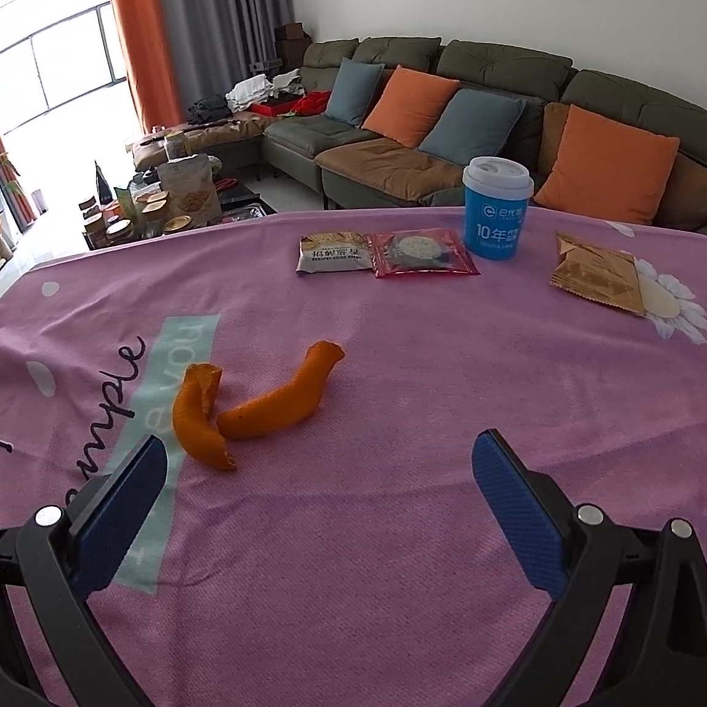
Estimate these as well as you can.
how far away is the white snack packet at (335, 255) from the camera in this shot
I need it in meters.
Around 0.294 m
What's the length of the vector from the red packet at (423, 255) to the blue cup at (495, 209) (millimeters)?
Around 71 mm
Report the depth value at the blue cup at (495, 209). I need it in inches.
Around 10.3 in
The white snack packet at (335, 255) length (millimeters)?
Around 59 mm
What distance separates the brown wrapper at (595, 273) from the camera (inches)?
Around 9.6 in
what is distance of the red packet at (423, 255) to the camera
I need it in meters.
Around 0.293 m
